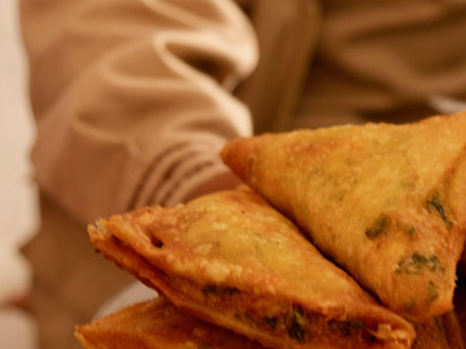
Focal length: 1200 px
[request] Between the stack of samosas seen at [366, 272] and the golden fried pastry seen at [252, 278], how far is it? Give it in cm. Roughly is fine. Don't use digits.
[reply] four centimetres
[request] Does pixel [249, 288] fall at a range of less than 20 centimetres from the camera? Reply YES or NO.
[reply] NO
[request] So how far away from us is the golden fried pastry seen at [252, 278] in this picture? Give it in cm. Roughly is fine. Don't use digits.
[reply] thirty-seven centimetres
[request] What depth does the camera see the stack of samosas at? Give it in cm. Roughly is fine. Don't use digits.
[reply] thirty-nine centimetres
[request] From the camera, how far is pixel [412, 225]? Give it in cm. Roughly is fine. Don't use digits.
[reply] thirty-nine centimetres
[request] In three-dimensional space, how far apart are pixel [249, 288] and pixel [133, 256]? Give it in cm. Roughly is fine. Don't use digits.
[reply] four centimetres
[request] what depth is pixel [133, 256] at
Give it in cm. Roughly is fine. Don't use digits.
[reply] thirty-nine centimetres
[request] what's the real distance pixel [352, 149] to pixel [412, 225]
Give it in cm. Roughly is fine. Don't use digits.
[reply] six centimetres
